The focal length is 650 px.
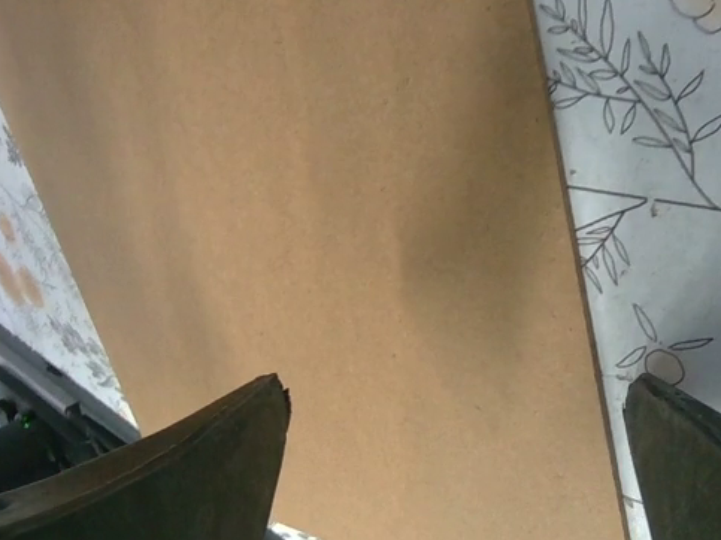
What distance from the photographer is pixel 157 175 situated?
267mm

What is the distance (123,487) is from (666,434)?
8.8 centimetres

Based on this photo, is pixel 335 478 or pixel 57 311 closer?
pixel 335 478

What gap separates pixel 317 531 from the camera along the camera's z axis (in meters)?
0.28

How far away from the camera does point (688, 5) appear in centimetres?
10.9

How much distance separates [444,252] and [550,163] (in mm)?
42

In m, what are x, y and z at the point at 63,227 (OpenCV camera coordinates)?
(-0.149, -0.021, 0.356)

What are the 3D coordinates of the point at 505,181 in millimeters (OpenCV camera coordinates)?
(34, -21, 149)

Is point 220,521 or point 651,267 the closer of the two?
point 220,521

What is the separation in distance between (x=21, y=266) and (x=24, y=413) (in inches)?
5.25

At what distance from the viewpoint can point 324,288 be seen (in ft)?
0.70

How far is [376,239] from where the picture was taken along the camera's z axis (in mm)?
188

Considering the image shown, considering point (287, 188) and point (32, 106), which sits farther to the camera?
point (32, 106)

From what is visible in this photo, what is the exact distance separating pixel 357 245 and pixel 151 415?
0.734 feet

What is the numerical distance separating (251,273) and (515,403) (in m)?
0.11

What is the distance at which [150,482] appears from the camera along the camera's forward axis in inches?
3.49

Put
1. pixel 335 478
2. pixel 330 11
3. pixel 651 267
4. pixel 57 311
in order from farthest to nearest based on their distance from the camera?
pixel 57 311 → pixel 335 478 → pixel 330 11 → pixel 651 267

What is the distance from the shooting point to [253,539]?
12.4 centimetres

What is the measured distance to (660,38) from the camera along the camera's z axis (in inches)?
4.49

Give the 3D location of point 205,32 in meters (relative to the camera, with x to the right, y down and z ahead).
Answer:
(-0.047, -0.073, 0.212)

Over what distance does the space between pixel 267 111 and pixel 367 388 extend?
94 millimetres

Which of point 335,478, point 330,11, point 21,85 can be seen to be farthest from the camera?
point 21,85

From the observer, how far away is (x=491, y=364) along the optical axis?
0.17 m
